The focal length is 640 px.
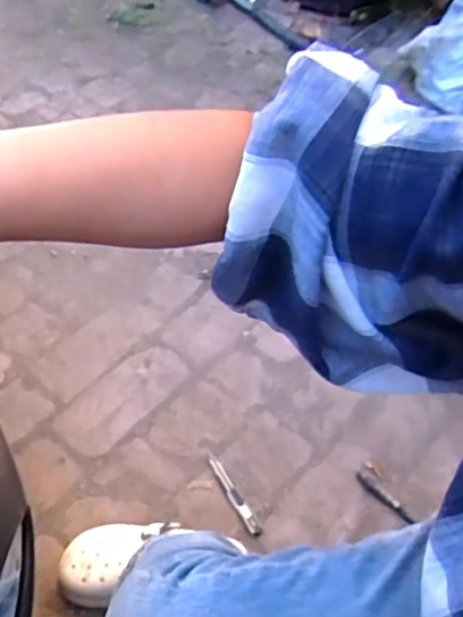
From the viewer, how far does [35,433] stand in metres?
1.042

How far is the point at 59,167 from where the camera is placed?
31.9 centimetres

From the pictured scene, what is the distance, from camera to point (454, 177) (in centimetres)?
28.8

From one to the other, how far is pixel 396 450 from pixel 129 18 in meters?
1.389

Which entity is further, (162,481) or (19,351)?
(19,351)

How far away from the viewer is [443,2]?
1768 millimetres

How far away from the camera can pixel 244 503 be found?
956 millimetres

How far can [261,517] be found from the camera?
938mm

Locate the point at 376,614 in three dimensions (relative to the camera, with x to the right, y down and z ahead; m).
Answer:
(0.107, 0.227, 0.463)

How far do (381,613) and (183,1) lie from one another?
1.773 metres

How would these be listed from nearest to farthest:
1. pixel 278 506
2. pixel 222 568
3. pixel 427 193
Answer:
pixel 427 193 → pixel 222 568 → pixel 278 506

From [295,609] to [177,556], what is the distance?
107 mm

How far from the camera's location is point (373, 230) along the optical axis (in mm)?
325

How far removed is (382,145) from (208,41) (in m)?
1.551

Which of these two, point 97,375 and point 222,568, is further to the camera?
point 97,375

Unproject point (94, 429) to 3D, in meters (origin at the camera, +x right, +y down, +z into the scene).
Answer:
(-0.217, 0.193, 1.041)

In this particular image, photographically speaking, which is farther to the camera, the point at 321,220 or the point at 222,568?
the point at 222,568

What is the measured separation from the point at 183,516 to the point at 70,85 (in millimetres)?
1149

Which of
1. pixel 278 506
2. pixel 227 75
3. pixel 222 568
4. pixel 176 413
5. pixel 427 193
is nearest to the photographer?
pixel 427 193

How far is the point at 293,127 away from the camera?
31.8 centimetres

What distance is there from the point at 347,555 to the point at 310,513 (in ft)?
1.522

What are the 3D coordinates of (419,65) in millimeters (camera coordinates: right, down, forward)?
(464, -600, 1578)

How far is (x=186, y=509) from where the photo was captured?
964 millimetres
